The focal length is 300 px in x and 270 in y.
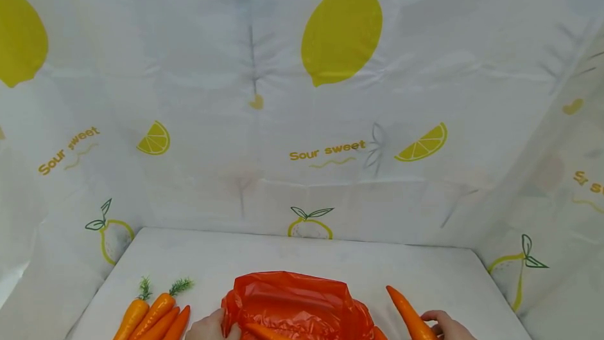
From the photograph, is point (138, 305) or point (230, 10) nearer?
point (230, 10)

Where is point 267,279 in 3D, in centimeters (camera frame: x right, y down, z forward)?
(-7.4, 26.0, 64.1)

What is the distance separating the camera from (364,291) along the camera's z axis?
0.732 m

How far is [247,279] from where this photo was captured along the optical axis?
2.080ft

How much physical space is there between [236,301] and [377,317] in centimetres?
31.7

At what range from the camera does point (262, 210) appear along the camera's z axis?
821mm

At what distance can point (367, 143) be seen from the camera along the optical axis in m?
0.675

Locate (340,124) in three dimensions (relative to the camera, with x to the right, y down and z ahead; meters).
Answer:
(0.080, -0.106, 0.637)

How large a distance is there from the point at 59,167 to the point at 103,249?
269 mm

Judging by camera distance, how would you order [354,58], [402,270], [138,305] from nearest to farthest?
[354,58] < [138,305] < [402,270]

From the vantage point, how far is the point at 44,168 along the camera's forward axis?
1.900 ft

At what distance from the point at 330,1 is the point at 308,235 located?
2.178 feet

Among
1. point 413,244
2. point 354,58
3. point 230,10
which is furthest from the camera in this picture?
point 413,244

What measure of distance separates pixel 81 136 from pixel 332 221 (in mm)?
667

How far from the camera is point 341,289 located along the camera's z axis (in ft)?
2.113

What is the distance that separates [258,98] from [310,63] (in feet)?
0.420

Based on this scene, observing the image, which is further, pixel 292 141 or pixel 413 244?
pixel 413 244

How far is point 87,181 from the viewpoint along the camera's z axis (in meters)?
0.683

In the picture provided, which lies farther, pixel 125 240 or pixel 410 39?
pixel 125 240

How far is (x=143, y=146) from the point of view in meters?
0.679

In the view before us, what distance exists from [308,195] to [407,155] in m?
0.255

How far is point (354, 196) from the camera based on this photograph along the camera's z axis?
2.563 ft

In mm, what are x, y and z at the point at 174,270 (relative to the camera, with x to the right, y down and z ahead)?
(-331, 291, 756)
